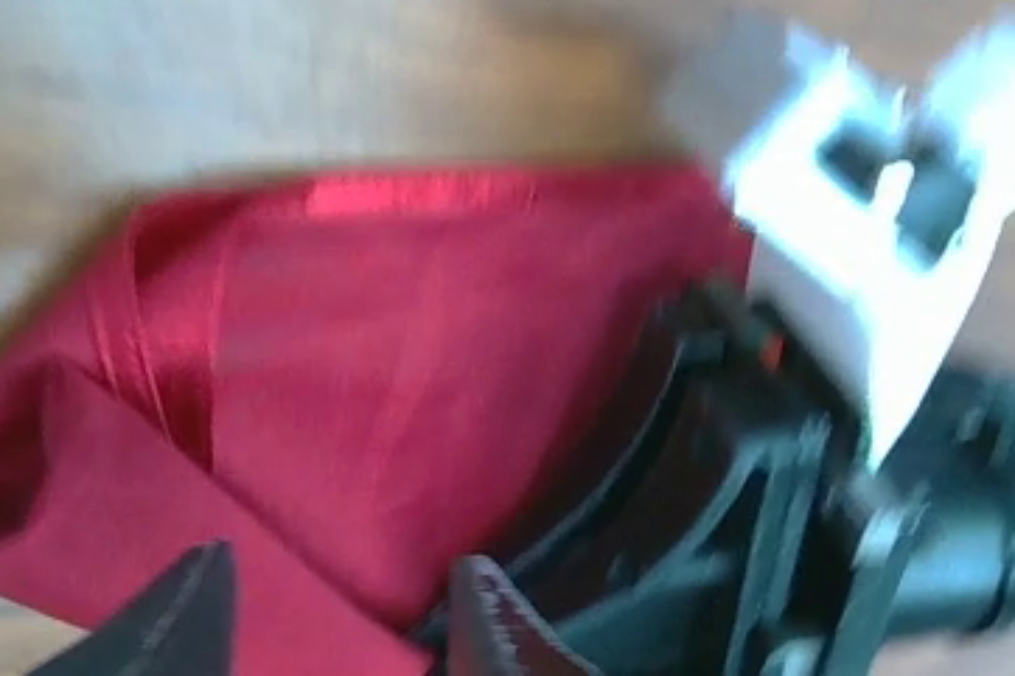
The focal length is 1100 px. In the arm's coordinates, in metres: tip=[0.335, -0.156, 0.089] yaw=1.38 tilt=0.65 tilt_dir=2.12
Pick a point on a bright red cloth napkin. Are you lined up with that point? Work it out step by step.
Bright red cloth napkin: pixel (329, 371)
Spot straight below the gripper: (164, 384)
Gap right in the image ≈ 0.037 m
Gap up in the image ≈ -0.007 m
Image right, in the arm's axes = (cos(yaw), sin(yaw)) = (cos(1.38), sin(1.38)) = (0.190, 0.982)
Image up, in the arm's axes = (-sin(yaw), cos(yaw)) = (-0.982, 0.190)
Move = gap right × image right + gap up × image up = 0.037 × (0.190, 0.982) + (-0.007) × (-0.982, 0.190) = (0.014, 0.035) m
Target = tip + move = (0.335, -0.156) + (0.014, 0.035) = (0.349, -0.121) m
Length of the move = √(0.014² + 0.035²) = 0.038 m
Lined up (within 0.02 m)? 0.038 ≥ 0.02, so no
